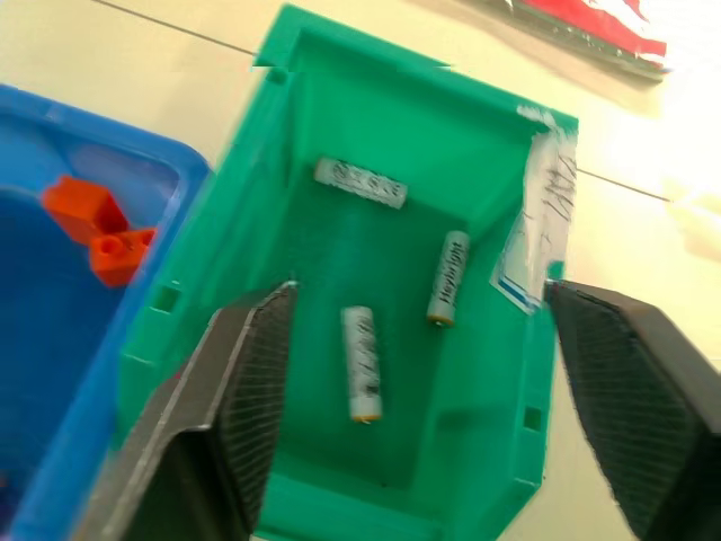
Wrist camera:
1. I'm wondering whether the orange brick at [83, 207] is less wide than 0.014 m.
No
2. What is the distance between the camera and the white battery at [364, 183]? No need to be exact.
0.24 m
3. Estimate how far the white battery at [364, 183] lies from the orange brick at [83, 207] in the physical scene. No need to be exact.
0.13 m
